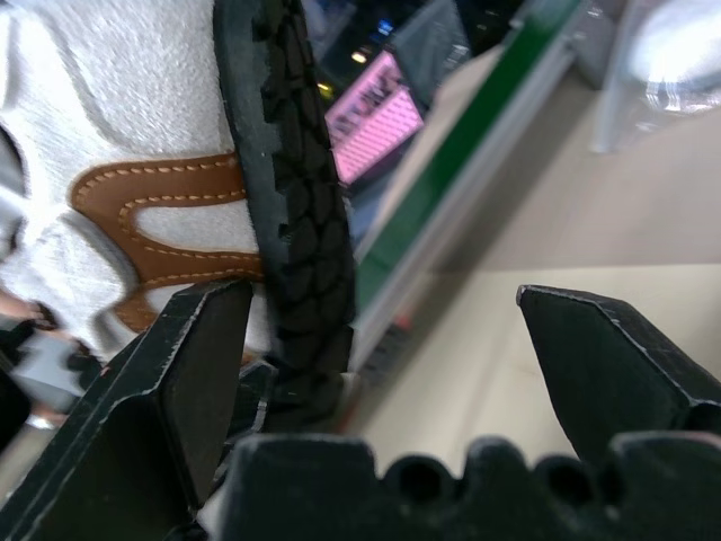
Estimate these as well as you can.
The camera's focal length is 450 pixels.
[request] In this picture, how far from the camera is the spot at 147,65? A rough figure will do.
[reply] 9 cm.
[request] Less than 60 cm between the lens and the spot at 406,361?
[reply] Yes.
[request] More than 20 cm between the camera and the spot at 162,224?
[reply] No.
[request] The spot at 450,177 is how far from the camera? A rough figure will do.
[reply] 38 cm.
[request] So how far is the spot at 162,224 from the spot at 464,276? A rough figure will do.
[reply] 35 cm.
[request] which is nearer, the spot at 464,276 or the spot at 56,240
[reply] The spot at 56,240.
